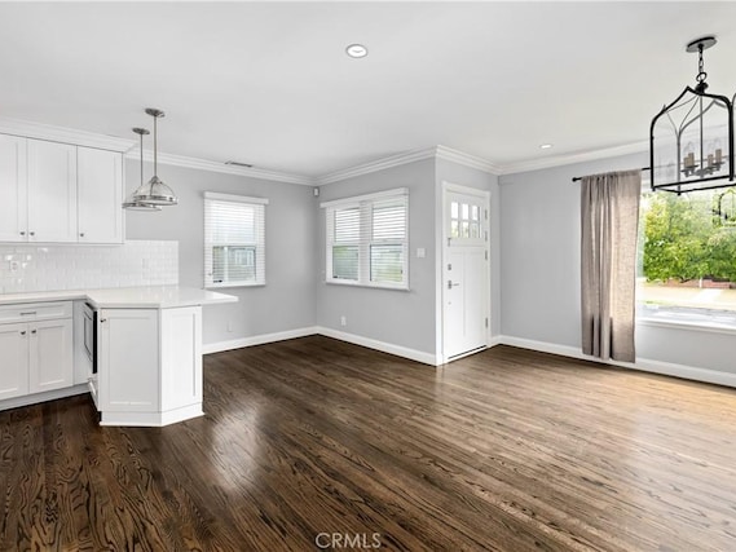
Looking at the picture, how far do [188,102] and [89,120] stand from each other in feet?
3.89

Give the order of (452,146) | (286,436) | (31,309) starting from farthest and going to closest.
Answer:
1. (452,146)
2. (31,309)
3. (286,436)

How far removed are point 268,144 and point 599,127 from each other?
351 centimetres

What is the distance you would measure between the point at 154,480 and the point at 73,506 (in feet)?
1.28

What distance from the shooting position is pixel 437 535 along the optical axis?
6.13 feet

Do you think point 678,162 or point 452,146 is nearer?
point 678,162

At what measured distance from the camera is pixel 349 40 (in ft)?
7.61

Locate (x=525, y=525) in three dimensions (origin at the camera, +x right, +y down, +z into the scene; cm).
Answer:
(79, 126, 193)

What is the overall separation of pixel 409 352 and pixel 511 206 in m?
2.60

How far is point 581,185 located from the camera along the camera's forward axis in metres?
4.83

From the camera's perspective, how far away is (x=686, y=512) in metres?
2.03

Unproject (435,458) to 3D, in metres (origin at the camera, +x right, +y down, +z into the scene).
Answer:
(0.45, 1.22, 2.58)

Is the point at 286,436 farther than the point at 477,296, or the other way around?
the point at 477,296

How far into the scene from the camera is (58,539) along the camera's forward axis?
1.83 metres

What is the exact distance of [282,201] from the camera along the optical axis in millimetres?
6033

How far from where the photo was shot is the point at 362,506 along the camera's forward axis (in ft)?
6.84

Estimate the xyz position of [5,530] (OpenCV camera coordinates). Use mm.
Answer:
(-1779, 1251, 1894)

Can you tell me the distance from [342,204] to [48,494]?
15.0 feet

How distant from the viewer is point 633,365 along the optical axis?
179 inches

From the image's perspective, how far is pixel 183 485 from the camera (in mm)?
2270

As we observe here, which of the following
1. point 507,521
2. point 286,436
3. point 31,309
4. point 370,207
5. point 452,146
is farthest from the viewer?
point 370,207

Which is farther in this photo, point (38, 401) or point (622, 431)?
point (38, 401)

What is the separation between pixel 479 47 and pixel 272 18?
49.0 inches
